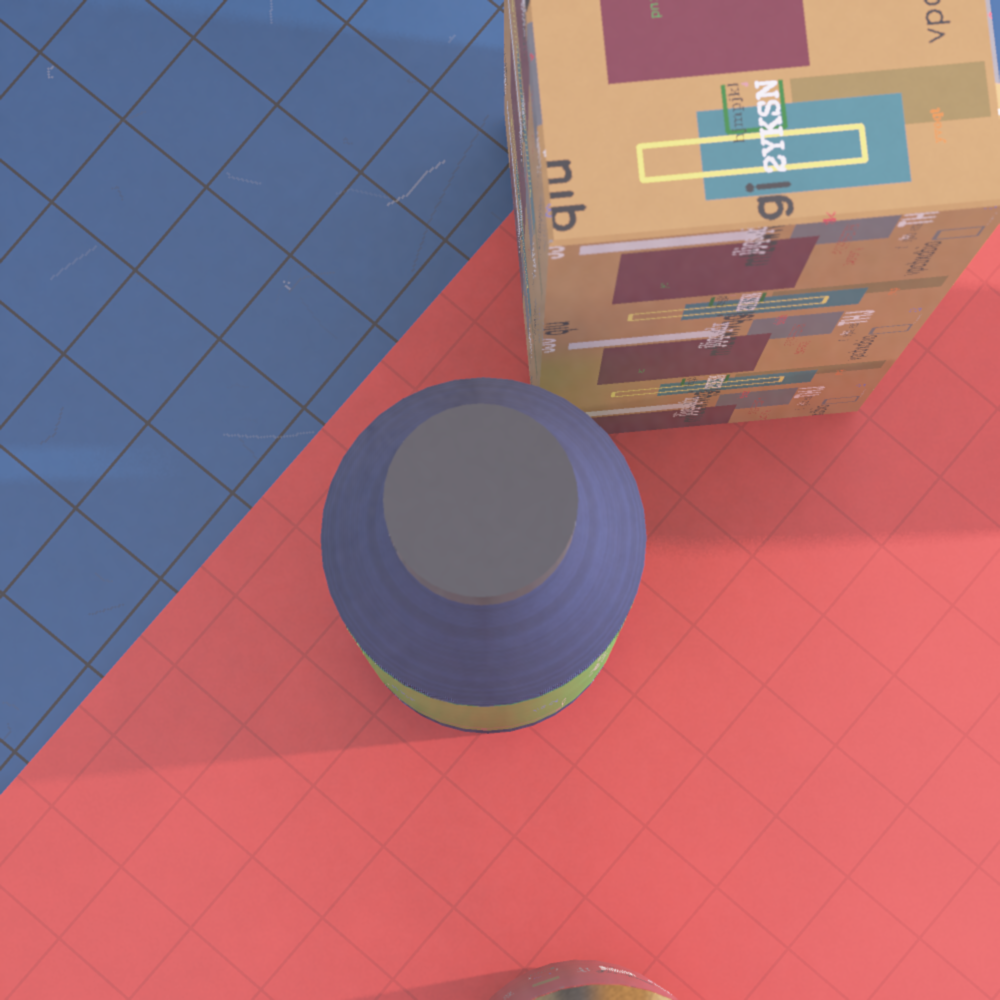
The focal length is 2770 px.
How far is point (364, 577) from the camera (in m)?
0.458
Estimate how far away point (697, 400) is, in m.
0.553
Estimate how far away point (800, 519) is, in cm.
58.4
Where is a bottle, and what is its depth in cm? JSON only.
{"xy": [484, 551], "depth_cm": 42.3}
